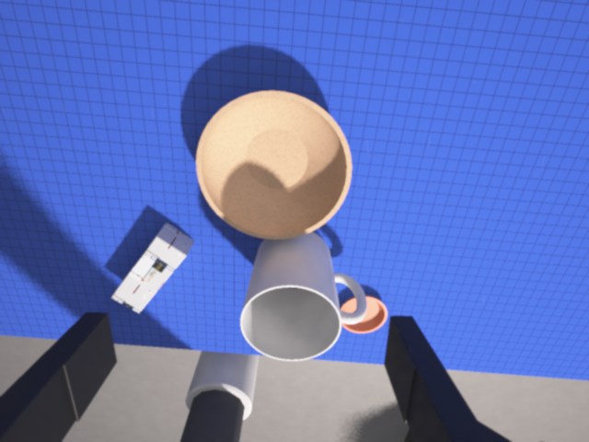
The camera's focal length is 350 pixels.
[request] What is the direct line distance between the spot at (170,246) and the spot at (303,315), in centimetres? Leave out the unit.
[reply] 15
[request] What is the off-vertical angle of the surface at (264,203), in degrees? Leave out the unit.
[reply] 55
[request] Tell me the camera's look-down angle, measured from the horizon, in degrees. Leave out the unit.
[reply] 62
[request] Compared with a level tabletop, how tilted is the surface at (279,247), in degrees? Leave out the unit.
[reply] 88
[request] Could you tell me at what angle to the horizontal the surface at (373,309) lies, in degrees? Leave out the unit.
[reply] 1
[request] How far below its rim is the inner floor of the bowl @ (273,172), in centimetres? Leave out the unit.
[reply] 4
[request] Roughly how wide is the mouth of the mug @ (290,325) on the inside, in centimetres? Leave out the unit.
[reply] 8
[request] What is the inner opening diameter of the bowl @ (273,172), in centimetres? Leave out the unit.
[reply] 12
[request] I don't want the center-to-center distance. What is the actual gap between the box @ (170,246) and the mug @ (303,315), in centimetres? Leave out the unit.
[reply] 7
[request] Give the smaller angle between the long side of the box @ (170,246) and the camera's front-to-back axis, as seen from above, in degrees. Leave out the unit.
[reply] 37
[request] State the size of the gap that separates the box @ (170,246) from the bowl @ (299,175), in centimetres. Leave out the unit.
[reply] 6
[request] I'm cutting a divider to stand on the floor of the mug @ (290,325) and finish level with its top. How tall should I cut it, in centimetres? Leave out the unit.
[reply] 10
